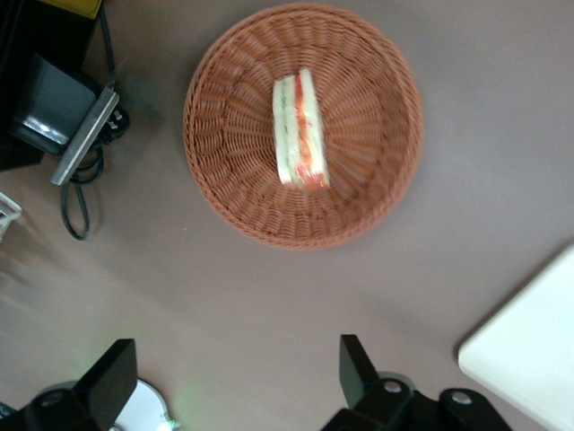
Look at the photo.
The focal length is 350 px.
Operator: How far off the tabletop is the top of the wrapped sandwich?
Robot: Around 12.1cm
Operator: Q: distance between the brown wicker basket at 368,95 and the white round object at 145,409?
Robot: Around 65.8cm
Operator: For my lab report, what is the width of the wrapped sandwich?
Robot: Around 5.4cm
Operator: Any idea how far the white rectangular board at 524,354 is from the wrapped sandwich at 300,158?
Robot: Around 47.8cm
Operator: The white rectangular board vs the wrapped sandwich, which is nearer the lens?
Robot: The wrapped sandwich
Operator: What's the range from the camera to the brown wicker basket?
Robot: Around 44.3cm
